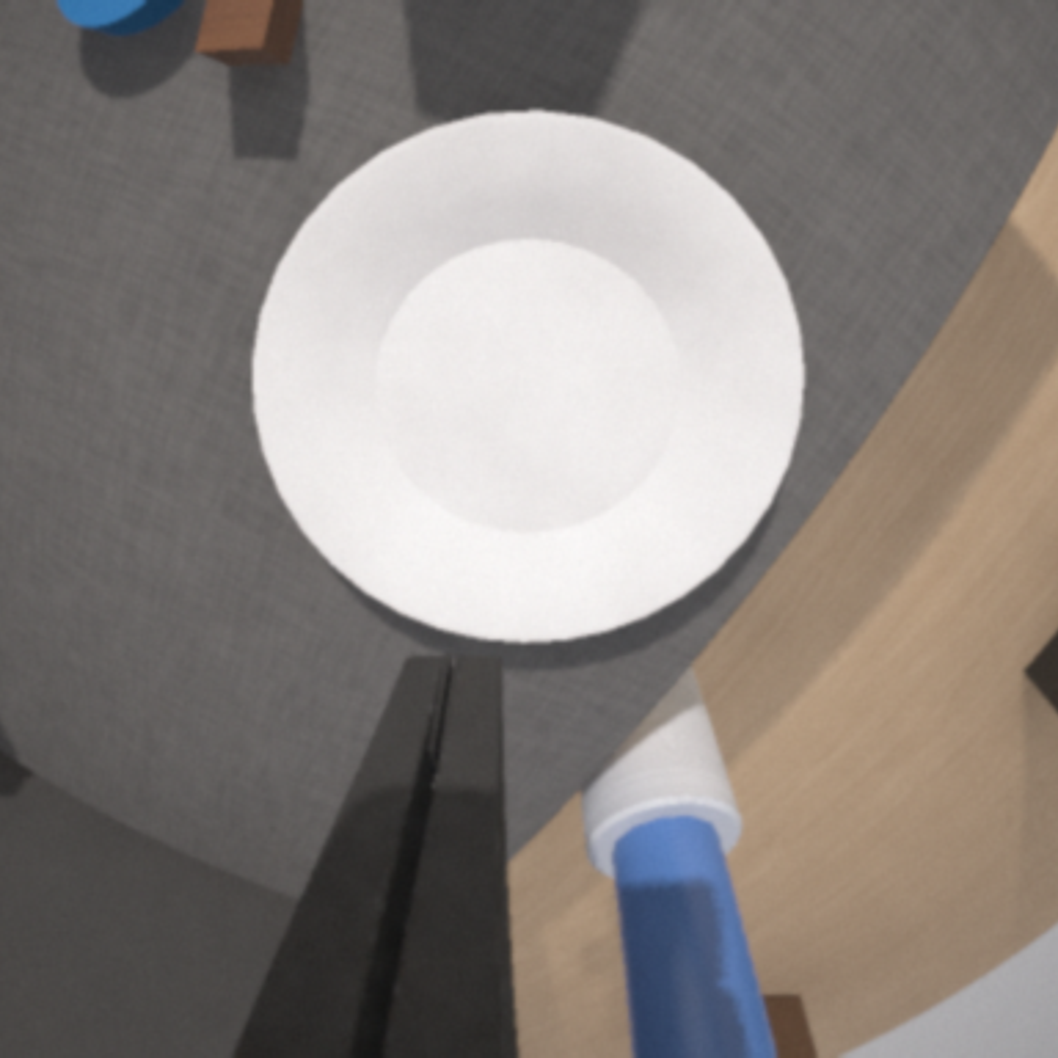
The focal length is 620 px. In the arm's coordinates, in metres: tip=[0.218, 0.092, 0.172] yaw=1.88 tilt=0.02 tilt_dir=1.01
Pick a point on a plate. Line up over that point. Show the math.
Plate: pixel (527, 376)
Going straight down, the gripper lands at: (495, 418)
Offset right in the image ≈ 0.011 m
Offset up in the image ≈ 0.015 m
Image right, in the arm's axes = (cos(yaw), sin(yaw)) = (cos(1.88), sin(1.88)) = (-0.304, 0.953)
Image up, in the arm's axes = (-sin(yaw), cos(yaw)) = (-0.953, -0.304)
Move = offset right × image right + offset up × image up = 0.011 × (-0.304, 0.953) + 0.015 × (-0.953, -0.304) = (-0.018, 0.006) m
New position = tip + move = (0.218, 0.092) + (-0.018, 0.006) = (0.200, 0.098) m
Length of the move = √((-0.018)² + 0.006²) = 0.019 m
Lined up before moving (within 0.02 m)? 0.019 < 0.02, so yes
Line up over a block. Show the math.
Block: pixel (249, 31)
Going straight down, the gripper lands at: (495, 418)
Offset right in the image ≈ -0.075 m
Offset up in the image ≈ 0.140 m
Image right, in the arm's axes = (cos(yaw), sin(yaw)) = (cos(1.88), sin(1.88)) = (-0.304, 0.953)
Image up, in the arm's axes = (-sin(yaw), cos(yaw)) = (-0.953, -0.304)
Move = offset right × image right + offset up × image up = -0.075 × (-0.304, 0.953) + 0.140 × (-0.953, -0.304) = (-0.111, -0.114) m
New position = tip + move = (0.218, 0.092) + (-0.111, -0.114) = (0.107, -0.022) m
Length of the move = √((-0.111)² + (-0.114)²) = 0.159 m
Lined up before moving (within 0.02 m)? 0.159 ≥ 0.02, so no
